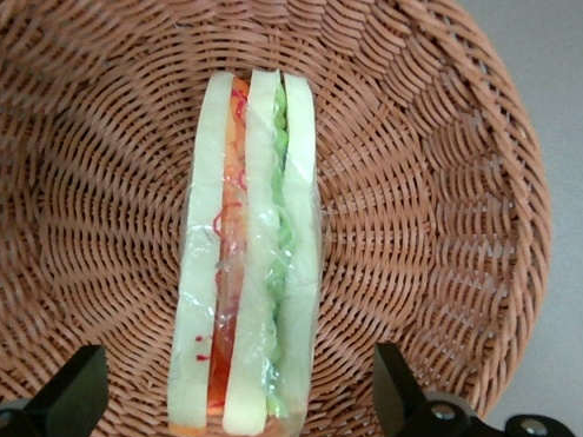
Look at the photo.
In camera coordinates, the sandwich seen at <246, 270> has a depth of 15.5 cm.
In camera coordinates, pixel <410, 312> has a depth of 25.3 cm.
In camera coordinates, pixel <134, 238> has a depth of 24.7 cm.
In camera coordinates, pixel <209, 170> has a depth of 17.7 cm.
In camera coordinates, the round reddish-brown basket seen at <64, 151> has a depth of 24.2 cm.
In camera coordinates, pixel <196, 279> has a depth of 15.4 cm.
